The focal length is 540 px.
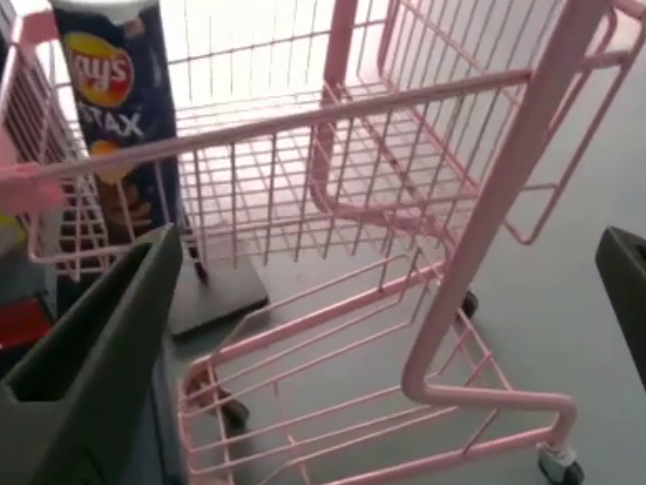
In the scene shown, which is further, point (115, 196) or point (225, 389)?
point (225, 389)

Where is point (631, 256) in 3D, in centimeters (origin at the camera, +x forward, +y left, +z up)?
(10.4, -6.0, -0.3)

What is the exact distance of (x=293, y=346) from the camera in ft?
3.507

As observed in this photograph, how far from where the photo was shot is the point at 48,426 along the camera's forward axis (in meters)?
0.072

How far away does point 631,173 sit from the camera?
1.491 meters

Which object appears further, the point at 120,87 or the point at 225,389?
the point at 225,389

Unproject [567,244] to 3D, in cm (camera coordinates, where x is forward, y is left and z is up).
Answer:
(127.2, -57.8, -0.7)

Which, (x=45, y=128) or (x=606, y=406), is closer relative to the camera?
(x=45, y=128)

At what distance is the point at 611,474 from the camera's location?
0.895 meters

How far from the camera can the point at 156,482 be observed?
0.817 meters

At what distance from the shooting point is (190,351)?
3.743 ft

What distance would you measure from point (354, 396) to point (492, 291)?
403mm

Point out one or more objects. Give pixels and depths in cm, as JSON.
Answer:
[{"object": "can", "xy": [115, 105], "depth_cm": 37.3}]

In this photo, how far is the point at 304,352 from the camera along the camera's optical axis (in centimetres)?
107.4

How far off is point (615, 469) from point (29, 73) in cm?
101.9

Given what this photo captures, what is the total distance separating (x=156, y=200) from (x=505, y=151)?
26.2cm

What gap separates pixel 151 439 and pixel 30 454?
2.905ft

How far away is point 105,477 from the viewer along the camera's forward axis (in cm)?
8.4
